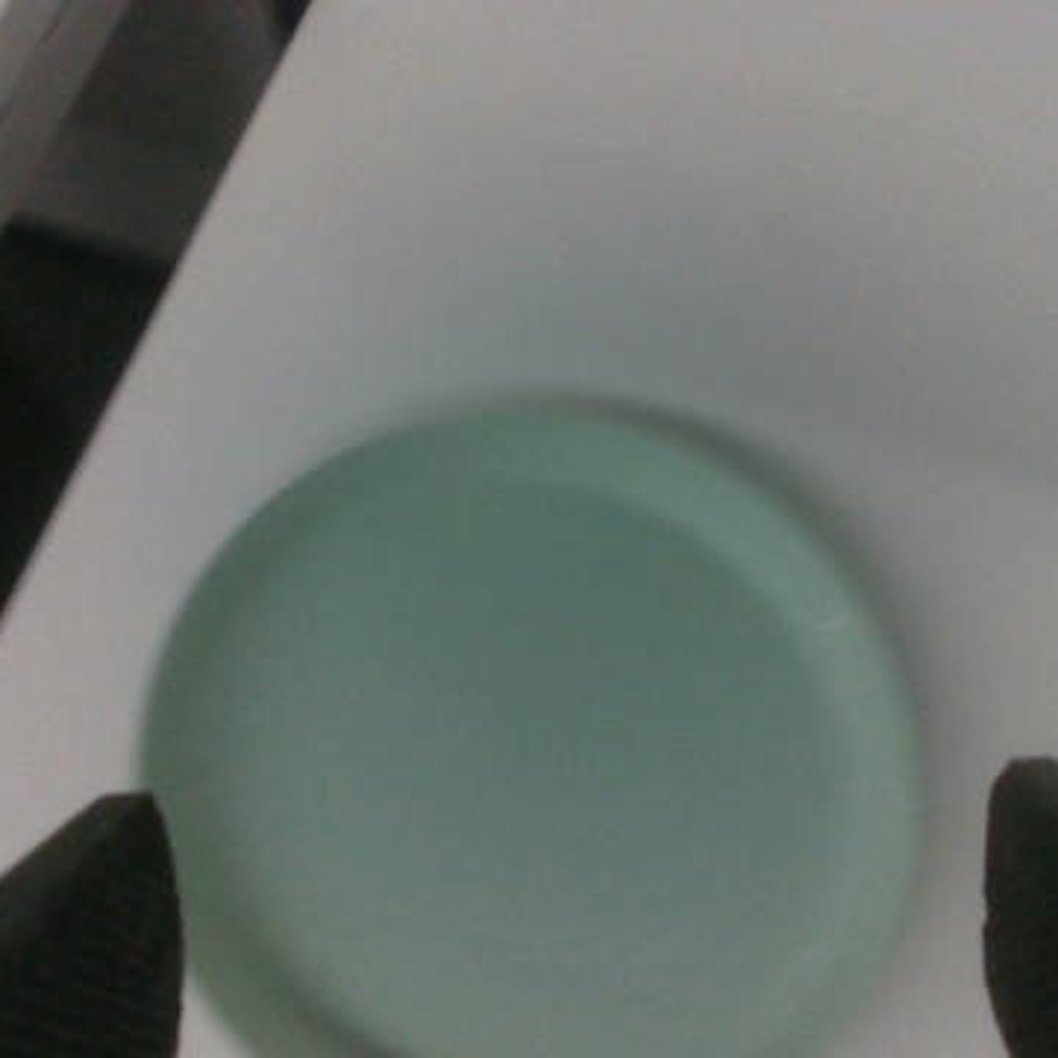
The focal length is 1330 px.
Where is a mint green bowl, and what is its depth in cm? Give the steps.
Location: (530, 759)
Opposite edges: (148, 736), (912, 736)
Size in pixels = 912 - 148 = 764 px
Physical size ≈ 18.9 cm
Depth = focal length · physical size / size in pixels = 1330 · 18.9 / 764 = 32.9 cm
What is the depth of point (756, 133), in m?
0.415
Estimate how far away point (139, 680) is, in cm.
33.9
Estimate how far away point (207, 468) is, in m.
0.363
